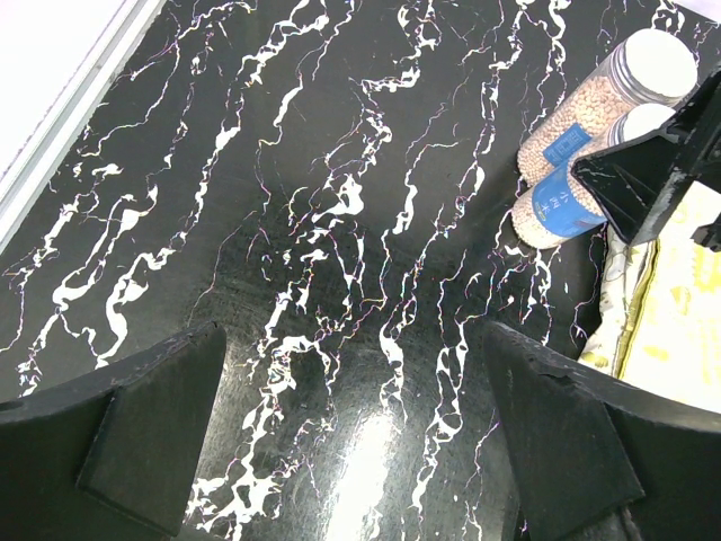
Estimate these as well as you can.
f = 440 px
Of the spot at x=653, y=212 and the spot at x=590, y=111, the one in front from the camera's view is the spot at x=653, y=212.
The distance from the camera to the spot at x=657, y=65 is 0.299 m.
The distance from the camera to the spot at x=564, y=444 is 0.094 m.
